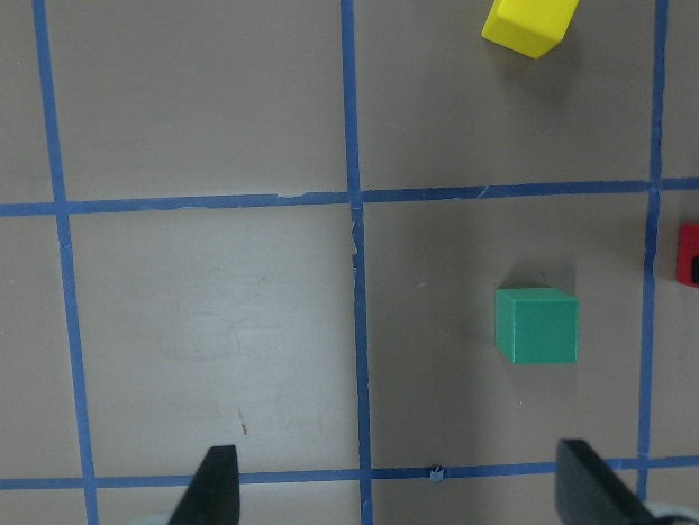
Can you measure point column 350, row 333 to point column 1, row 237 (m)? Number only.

0.298

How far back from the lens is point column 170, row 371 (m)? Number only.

0.444

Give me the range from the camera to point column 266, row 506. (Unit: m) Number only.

0.458

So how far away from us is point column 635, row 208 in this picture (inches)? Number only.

16.6

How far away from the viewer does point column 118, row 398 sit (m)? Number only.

0.447

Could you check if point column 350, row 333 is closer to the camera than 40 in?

yes

